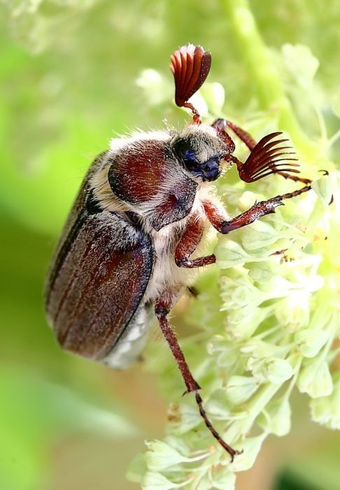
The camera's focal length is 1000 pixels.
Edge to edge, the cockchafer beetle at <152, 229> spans 1.5 cm.
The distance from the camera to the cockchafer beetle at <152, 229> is 10.0 cm.
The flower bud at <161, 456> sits 9.1 cm from the camera.
